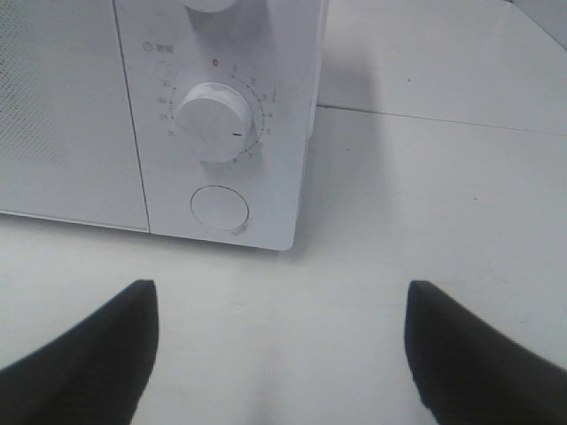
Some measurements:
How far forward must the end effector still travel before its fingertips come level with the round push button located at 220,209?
About 5.7 inches.

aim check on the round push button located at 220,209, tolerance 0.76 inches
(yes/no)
No.

